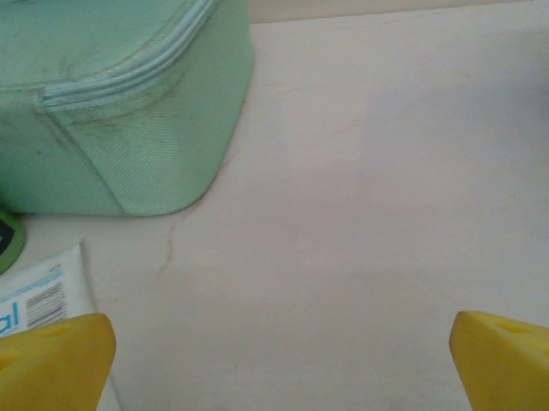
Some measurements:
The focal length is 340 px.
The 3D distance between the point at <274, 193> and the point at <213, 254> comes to 2.1 inches.
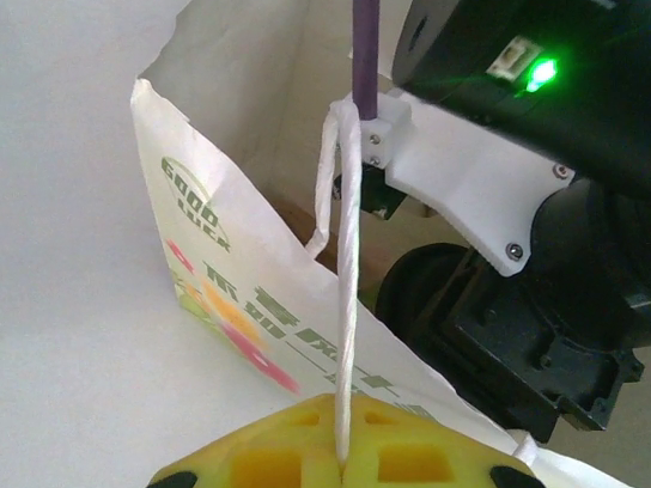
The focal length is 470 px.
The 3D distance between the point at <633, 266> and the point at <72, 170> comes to 15.8 inches.
